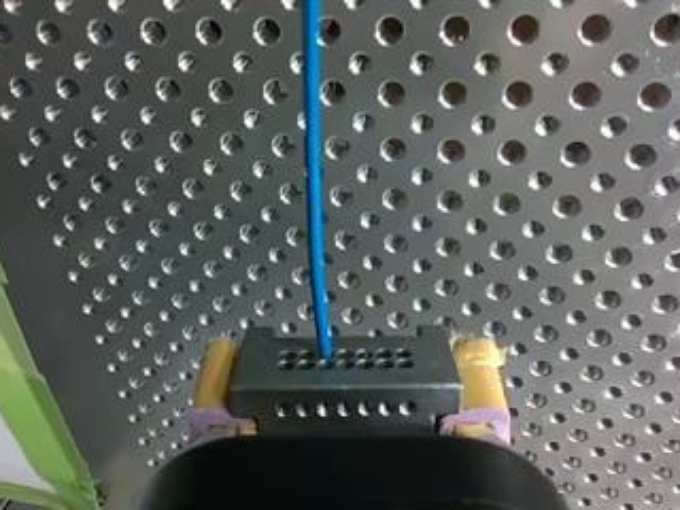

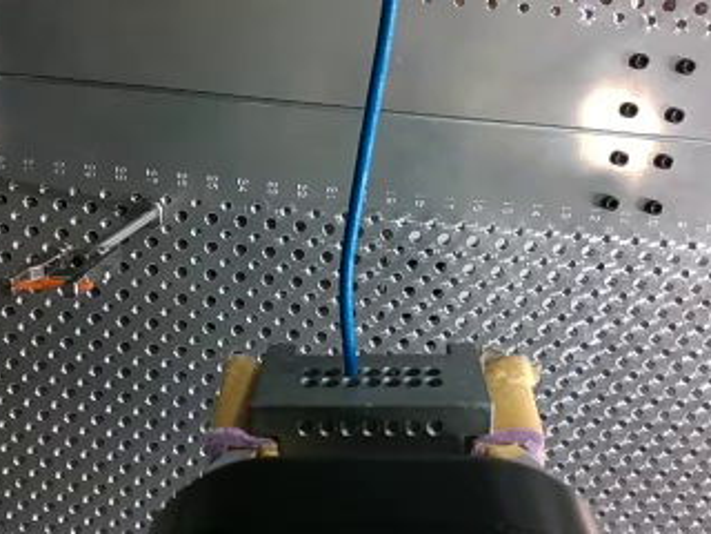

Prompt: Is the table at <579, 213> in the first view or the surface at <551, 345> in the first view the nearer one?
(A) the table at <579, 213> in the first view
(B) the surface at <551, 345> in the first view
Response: A

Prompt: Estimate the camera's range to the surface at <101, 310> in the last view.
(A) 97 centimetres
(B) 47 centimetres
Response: B

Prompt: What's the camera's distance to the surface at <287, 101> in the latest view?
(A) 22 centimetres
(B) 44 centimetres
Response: B

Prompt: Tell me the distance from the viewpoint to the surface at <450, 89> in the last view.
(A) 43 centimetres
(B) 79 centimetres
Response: A

